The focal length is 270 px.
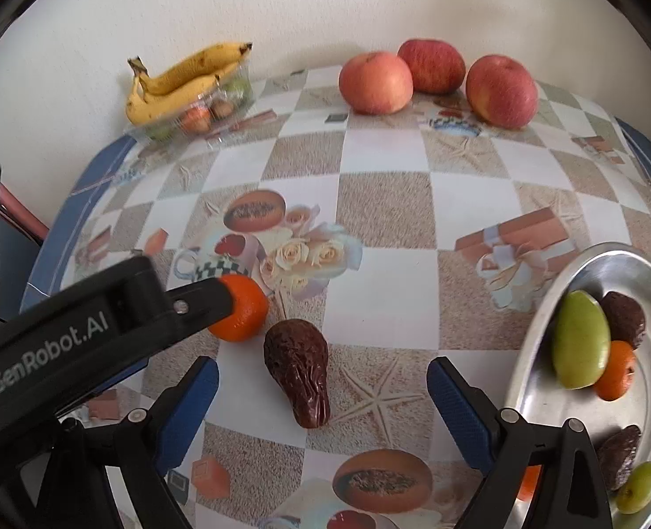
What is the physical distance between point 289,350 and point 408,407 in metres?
0.069

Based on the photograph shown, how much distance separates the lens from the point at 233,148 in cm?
25.0

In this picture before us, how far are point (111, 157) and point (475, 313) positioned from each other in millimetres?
626

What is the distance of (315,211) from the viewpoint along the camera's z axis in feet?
0.612

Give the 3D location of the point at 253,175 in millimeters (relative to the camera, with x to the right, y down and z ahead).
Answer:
(-61, -77, 219)

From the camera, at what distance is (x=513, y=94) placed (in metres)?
0.159

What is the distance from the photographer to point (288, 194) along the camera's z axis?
19.9 cm

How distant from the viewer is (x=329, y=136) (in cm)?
22.1

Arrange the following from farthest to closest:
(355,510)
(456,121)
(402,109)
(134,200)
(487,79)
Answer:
(134,200) → (402,109) → (456,121) → (487,79) → (355,510)

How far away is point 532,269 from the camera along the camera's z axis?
0.442ft

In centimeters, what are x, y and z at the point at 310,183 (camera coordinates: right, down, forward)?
(-1.1, -6.1, 19.9)

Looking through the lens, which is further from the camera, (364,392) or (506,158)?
(506,158)

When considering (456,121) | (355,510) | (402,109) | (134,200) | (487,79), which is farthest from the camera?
(134,200)

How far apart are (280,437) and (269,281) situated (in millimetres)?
96

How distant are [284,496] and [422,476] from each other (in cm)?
7.5

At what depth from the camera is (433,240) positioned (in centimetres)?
15.8

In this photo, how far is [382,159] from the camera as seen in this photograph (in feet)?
0.636

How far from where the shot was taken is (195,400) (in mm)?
82

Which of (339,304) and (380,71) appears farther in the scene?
(380,71)

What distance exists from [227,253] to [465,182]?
18.0cm

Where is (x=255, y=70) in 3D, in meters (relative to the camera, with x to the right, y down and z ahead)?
(-0.104, -0.302, 0.329)

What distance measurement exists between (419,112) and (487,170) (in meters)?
0.103

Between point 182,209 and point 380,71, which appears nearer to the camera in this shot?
point 380,71
